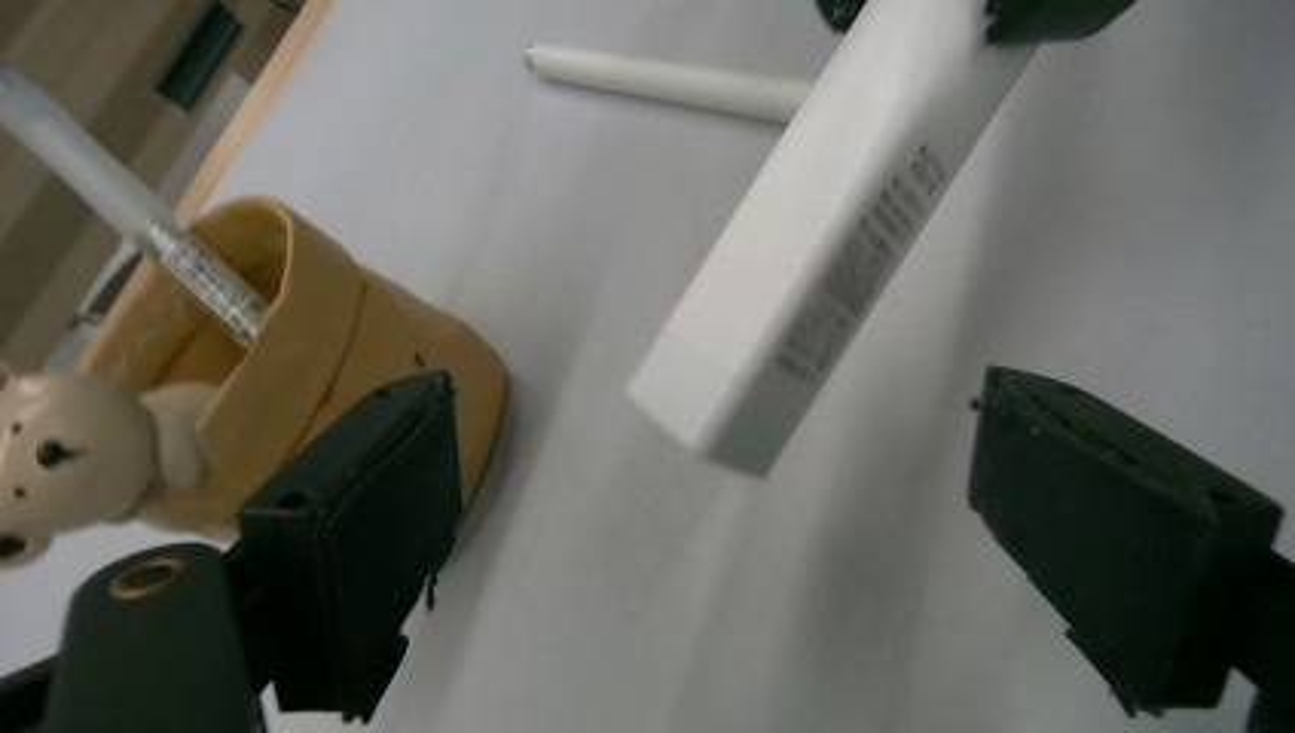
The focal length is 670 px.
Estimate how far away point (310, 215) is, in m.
0.304
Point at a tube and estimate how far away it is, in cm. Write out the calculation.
Pixel: (795, 276)
Edge pixels: (758, 174), (899, 265)
Size in pixels = √((899 − 758)² + (265 − 174)²) = 168 px
True size ≈ 2.4 cm
Distance from the camera = focal length × true size / size in pixels = 670 × 2.4 / 168 = 9.6 cm
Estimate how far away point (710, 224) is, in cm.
19.3
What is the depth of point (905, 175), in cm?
8.9
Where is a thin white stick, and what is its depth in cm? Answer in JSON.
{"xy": [673, 80], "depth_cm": 21.1}
